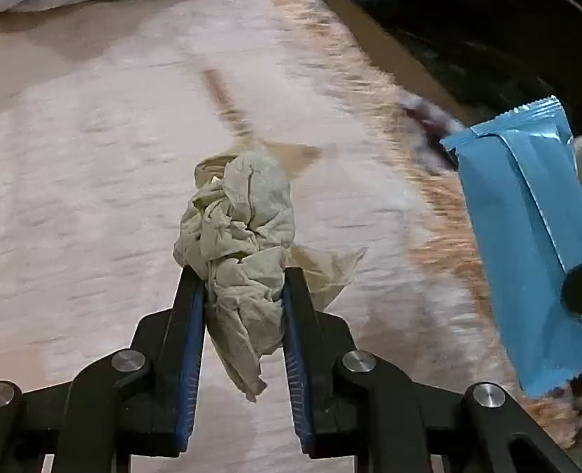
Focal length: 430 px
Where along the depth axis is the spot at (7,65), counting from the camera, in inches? 10.3 inches
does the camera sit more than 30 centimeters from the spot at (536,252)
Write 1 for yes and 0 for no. 0
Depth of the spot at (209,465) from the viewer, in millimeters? 162 millimeters
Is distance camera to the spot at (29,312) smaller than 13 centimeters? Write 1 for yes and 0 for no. 0
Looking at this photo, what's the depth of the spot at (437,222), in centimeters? 25.5 centimeters
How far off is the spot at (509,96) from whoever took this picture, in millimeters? 1205 millimeters
